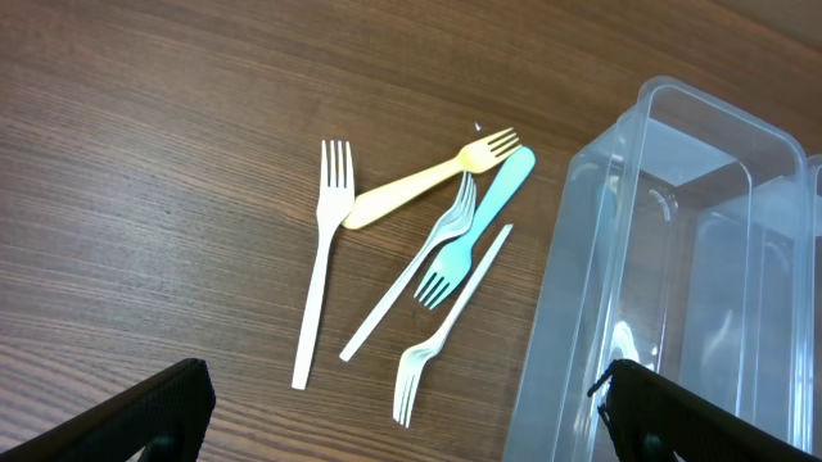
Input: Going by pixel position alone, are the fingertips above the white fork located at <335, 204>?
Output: no
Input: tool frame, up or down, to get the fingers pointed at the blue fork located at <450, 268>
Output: down
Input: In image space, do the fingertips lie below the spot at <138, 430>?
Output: no
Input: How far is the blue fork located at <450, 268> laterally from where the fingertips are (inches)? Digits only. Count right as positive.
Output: 1.1
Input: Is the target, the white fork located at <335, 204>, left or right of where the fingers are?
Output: left
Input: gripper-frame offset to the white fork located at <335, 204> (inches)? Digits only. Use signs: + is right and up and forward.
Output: (-2.1, -1.6, 8.1)
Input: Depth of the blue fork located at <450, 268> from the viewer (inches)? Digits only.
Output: 11.9
